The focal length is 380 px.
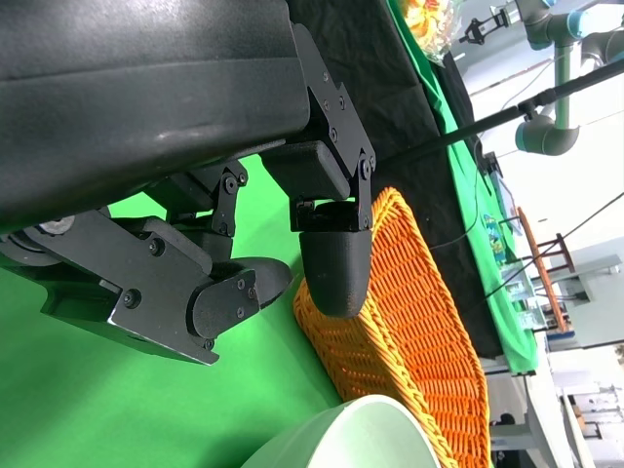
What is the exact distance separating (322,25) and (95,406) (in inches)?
32.16

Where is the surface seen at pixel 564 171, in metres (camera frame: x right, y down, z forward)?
(1.287, -0.335, 1.997)

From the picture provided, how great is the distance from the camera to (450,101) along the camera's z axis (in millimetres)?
1033

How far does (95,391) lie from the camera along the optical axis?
179 mm

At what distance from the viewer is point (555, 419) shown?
4.172 feet

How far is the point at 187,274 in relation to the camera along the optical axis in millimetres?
93

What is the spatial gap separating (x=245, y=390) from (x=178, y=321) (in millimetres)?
189

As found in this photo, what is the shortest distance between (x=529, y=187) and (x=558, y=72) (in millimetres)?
946

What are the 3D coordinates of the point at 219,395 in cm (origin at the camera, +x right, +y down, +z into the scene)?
(-6.2, 10.1, 23.9)

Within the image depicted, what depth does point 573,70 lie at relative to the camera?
1.236 metres

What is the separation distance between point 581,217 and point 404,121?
173.0 centimetres

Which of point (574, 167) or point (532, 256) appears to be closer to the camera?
point (532, 256)

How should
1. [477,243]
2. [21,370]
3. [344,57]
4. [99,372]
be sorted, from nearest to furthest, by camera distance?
[21,370], [99,372], [344,57], [477,243]

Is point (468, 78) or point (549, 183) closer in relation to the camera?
point (468, 78)

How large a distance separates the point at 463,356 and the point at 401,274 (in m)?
0.132

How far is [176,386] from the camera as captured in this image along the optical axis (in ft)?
0.707

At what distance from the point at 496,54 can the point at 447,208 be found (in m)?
1.046

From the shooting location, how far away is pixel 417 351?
1.519ft

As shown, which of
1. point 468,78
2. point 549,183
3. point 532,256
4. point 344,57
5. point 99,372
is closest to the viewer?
point 99,372

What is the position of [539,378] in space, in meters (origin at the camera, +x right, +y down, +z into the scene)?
(0.727, 0.475, 1.251)

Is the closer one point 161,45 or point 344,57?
point 161,45

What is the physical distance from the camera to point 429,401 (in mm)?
459

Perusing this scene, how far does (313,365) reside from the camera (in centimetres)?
33.1
